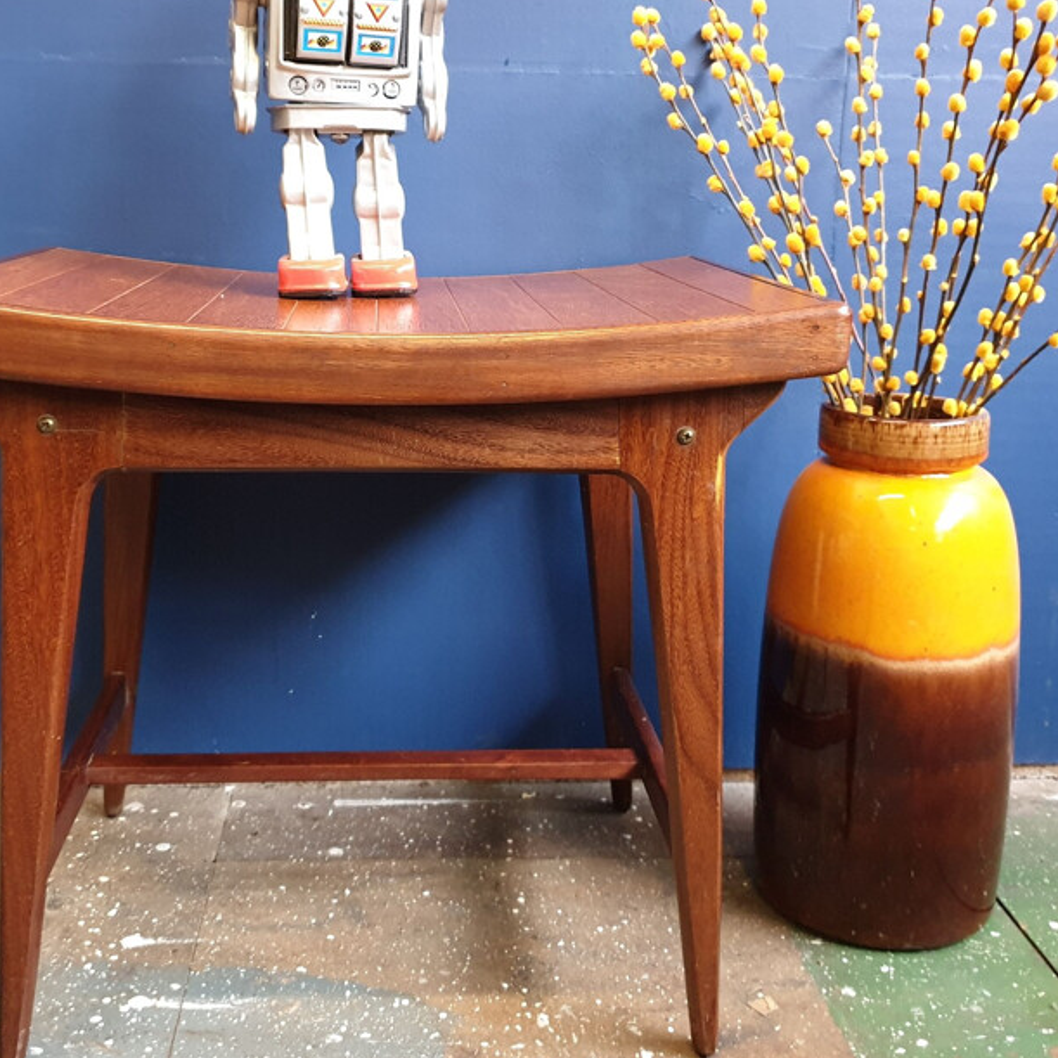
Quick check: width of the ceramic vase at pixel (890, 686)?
about 163 millimeters
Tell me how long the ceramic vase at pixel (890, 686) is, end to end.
about 336 millimeters
